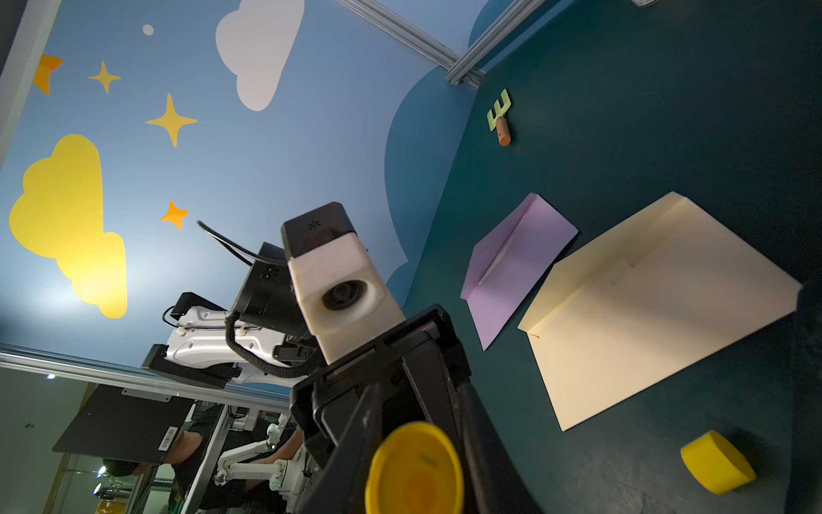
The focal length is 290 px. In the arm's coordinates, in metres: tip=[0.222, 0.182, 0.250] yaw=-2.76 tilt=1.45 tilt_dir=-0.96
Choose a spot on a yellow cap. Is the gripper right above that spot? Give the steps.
Yellow cap: pixel (415, 475)
Where the gripper would land: (789, 491)
Error right in the image ≈ 0.005 m, after correcting for the viewing angle (in raw pixels, the point is left of the landing spot)
Error up in the image ≈ -0.019 m, after correcting for the viewing angle (in raw pixels, the point is above the landing spot)
Image right, in the arm's axes = (cos(yaw), sin(yaw)) = (cos(-2.76), sin(-2.76)) = (-0.928, -0.372)
Image up, in the arm's axes = (-sin(yaw), cos(yaw)) = (0.372, -0.928)
Move = error right × image right + error up × image up = 0.005 × (-0.928, -0.372) + (-0.019) × (0.372, -0.928) = (-0.012, 0.016) m
New position = tip + move = (0.222, 0.182) + (-0.012, 0.016) = (0.210, 0.198) m
Length of the move = √((-0.012)² + 0.016²) = 0.02000 m
Lined up (within 0.02 m)? 0.02000 ≥ 0.02, so no
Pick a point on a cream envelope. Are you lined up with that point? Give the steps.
Cream envelope: pixel (666, 290)
Where the gripper would land: (789, 491)
Error right in the image ≈ 0.015 m, after correcting for the viewing angle (in raw pixels, the point is left of the landing spot)
Error up in the image ≈ 0.129 m
Image right, in the arm's axes = (cos(yaw), sin(yaw)) = (cos(-2.76), sin(-2.76)) = (-0.928, -0.372)
Image up, in the arm's axes = (-sin(yaw), cos(yaw)) = (0.372, -0.928)
Move = error right × image right + error up × image up = 0.015 × (-0.928, -0.372) + 0.129 × (0.372, -0.928) = (0.034, -0.125) m
New position = tip + move = (0.222, 0.182) + (0.034, -0.125) = (0.256, 0.057) m
Length of the move = √(0.034² + (-0.125)²) = 0.130 m
Lined up (within 0.02 m)? 0.130 ≥ 0.02, so no
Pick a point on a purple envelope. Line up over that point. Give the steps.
Purple envelope: pixel (518, 250)
Where the gripper would land: (789, 491)
Error right in the image ≈ -0.110 m
Error up in the image ≈ 0.292 m
Image right, in the arm's axes = (cos(yaw), sin(yaw)) = (cos(-2.76), sin(-2.76)) = (-0.928, -0.372)
Image up, in the arm's axes = (-sin(yaw), cos(yaw)) = (0.372, -0.928)
Move = error right × image right + error up × image up = -0.110 × (-0.928, -0.372) + 0.292 × (0.372, -0.928) = (0.211, -0.230) m
New position = tip + move = (0.222, 0.182) + (0.211, -0.230) = (0.433, -0.048) m
Length of the move = √(0.211² + (-0.230)²) = 0.312 m
Already lined up (within 0.02 m)? 0.312 ≥ 0.02, so no
